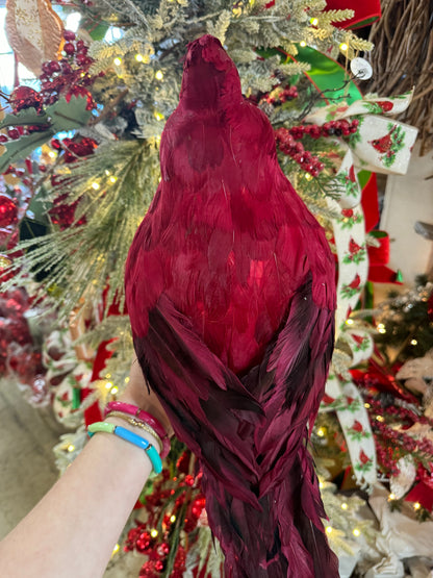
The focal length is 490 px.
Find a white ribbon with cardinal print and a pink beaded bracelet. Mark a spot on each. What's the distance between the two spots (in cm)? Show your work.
White ribbon with cardinal print: pixel (353, 255), depth: about 64.1 cm
Pink beaded bracelet: pixel (142, 419), depth: about 42.1 cm
Difference across the image: about 29.0 cm
Depth difference = 64.1 - 42.1 = 22.0 cm
Distance = sqrt(difference across the image^2 + depth difference^2) = sqrt(29.0^2 + 22.0^2) = 36.4 cm
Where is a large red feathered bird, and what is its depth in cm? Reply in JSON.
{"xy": [238, 323], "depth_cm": 34.5}
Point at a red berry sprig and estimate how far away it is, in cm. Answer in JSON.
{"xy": [314, 133], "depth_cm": 55.6}
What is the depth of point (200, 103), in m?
0.353
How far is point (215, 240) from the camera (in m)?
0.343
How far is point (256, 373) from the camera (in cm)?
34.9
